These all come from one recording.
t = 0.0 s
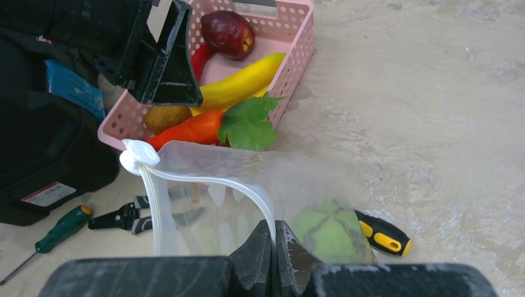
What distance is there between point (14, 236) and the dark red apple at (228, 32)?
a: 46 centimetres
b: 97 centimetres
a
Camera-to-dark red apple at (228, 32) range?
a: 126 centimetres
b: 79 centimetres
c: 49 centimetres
c
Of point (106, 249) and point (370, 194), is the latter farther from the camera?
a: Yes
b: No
b
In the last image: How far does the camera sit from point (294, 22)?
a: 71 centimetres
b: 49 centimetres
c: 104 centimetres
b
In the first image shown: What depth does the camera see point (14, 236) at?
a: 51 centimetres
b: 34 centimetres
a
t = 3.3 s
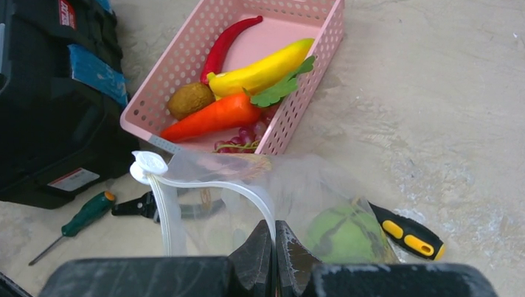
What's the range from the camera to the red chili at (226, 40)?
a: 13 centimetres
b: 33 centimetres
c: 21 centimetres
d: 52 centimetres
d
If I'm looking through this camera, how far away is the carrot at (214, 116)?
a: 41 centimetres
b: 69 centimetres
a
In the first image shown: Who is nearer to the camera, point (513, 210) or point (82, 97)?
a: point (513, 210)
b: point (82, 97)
a
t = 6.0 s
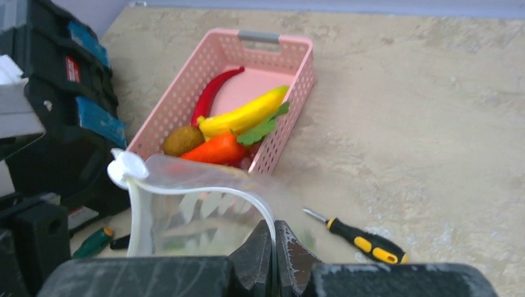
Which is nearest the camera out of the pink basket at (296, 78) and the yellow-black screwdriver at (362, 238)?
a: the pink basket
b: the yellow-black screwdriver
b
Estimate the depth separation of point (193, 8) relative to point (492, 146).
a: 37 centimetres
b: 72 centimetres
a
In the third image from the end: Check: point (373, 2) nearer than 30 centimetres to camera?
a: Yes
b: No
b
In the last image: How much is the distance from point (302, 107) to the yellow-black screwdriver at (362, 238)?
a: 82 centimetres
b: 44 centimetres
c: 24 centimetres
c
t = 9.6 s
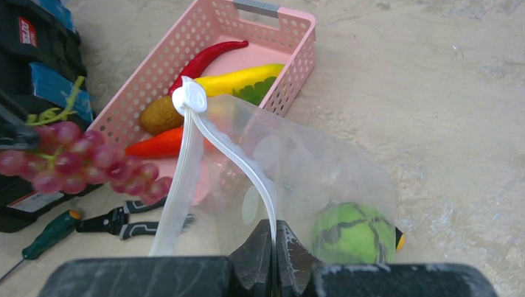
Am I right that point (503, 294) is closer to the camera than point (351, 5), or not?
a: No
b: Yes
b
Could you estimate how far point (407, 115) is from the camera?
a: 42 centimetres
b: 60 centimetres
a
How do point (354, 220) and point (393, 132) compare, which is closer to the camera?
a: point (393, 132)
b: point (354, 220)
b
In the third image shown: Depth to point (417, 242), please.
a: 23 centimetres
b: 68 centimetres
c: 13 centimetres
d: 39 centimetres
d
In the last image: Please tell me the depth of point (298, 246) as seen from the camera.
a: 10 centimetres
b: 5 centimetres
a
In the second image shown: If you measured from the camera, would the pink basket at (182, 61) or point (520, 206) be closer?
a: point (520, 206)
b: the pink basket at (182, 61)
a
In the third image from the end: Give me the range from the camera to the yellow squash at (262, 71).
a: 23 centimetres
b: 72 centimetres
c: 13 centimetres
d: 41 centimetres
d
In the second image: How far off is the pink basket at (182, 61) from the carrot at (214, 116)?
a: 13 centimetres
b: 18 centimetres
a
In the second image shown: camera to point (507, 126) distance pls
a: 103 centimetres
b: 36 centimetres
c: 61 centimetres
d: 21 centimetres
b
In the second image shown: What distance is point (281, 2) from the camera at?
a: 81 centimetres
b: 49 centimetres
b
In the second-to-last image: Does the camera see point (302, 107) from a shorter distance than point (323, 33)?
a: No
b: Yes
b
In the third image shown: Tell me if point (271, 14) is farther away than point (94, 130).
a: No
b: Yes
b
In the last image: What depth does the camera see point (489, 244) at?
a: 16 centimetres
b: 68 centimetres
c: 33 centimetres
c
